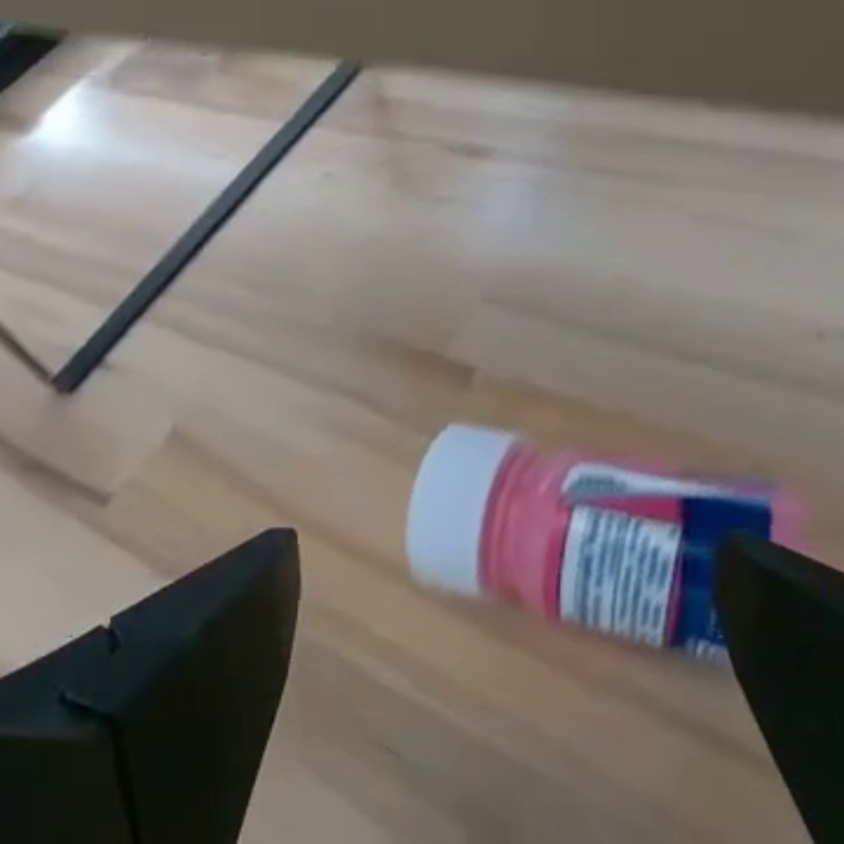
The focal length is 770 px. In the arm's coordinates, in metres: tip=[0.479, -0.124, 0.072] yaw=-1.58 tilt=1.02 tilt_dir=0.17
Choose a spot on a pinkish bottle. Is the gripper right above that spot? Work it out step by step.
Pinkish bottle: pixel (566, 531)
Spot straight below the gripper: (584, 712)
Error right in the picture ≈ 0.004 m
Error up in the picture ≈ 0.027 m
Picture right, in the arm's axes = (cos(yaw), sin(yaw)) = (cos(-1.58), sin(-1.58)) = (-0.009, -1.000)
Picture up, in the arm's axes = (-sin(yaw), cos(yaw)) = (1.000, -0.009)
Move = error right × picture right + error up × picture up = 0.004 × (-0.009, -1.000) + 0.027 × (1.000, -0.009) = (0.027, -0.004) m
Target = tip + move = (0.479, -0.124) + (0.027, -0.004) = (0.506, -0.128) m
Distance to move = √(0.027² + (-0.004)²) = 0.027 m
Lined up (within 0.02 m)? 0.027 ≥ 0.02, so no
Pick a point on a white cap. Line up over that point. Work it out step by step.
White cap: pixel (465, 455)
Spot straight below the gripper: (584, 712)
Error right in the picture ≈ -0.017 m
Error up in the picture ≈ 0.050 m
Picture right, in the arm's axes = (cos(yaw), sin(yaw)) = (cos(-1.58), sin(-1.58)) = (-0.009, -1.000)
Picture up, in the arm's axes = (-sin(yaw), cos(yaw)) = (1.000, -0.009)
Move = error right × picture right + error up × picture up = -0.017 × (-0.009, -1.000) + 0.050 × (1.000, -0.009) = (0.050, 0.017) m
Target = tip + move = (0.479, -0.124) + (0.050, 0.017) = (0.529, -0.107) m
Distance to move = √(0.050² + 0.017²) = 0.053 m
Lined up before moving (within 0.02 m)? 0.053 ≥ 0.02, so no
